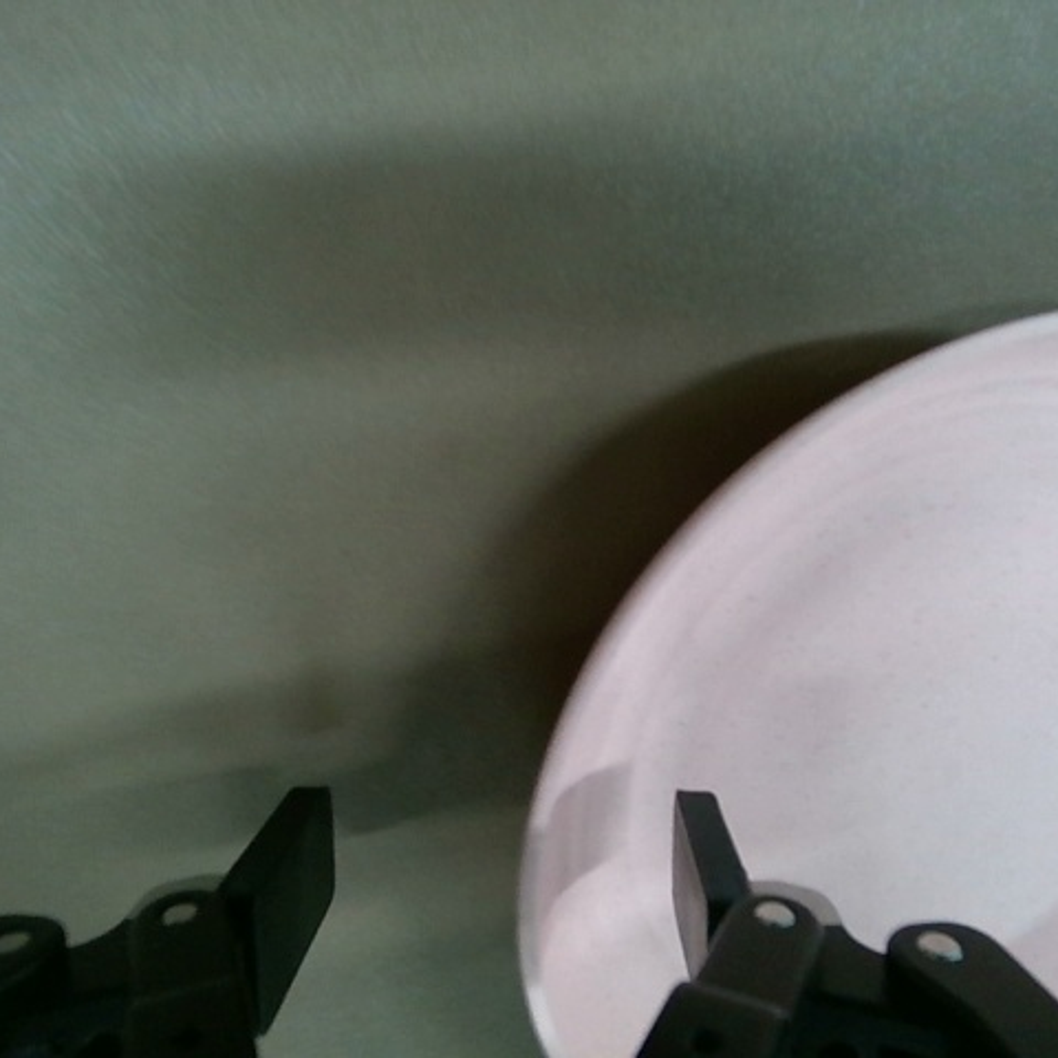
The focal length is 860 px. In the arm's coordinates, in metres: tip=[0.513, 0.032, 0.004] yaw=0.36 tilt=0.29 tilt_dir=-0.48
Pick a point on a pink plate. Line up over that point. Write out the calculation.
Pink plate: at (940, 649)
Going straight down, the gripper lands at: (499, 861)
Error right in the picture ≈ 0.093 m
Error up in the picture ≈ 0.032 m
Picture right, in the arm's axes = (cos(yaw), sin(yaw)) = (cos(0.36), sin(0.36)) = (0.936, 0.352)
Picture up, in the arm's axes = (-sin(yaw), cos(yaw)) = (-0.352, 0.936)
Move = error right * picture right + error up * picture up = 0.093 * (0.936, 0.352) + 0.032 * (-0.352, 0.936) = (0.076, 0.063) m
Target = tip + move = (0.513, 0.032) + (0.076, 0.063) = (0.589, 0.095) m
Distance to move = sqrt(0.076^2 + 0.063^2) = 0.099 m
Lined up before the move (within 0.02 m)? 0.099 >= 0.02, so no
